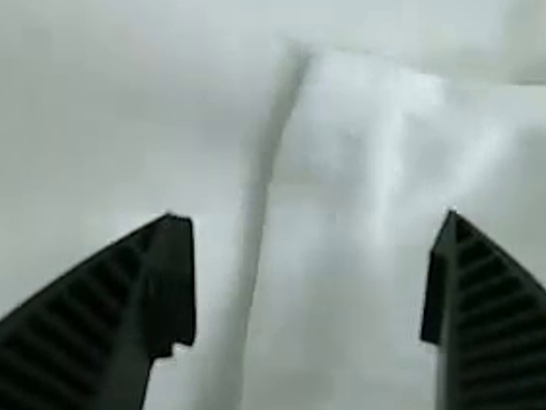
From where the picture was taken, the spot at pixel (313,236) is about 15.6cm away.
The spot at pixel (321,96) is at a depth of 15.0cm.
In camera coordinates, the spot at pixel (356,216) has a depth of 15.5cm.
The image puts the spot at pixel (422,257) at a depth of 15.7cm.
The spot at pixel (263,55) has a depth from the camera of 14.8cm.
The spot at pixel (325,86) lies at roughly 14.9cm from the camera.
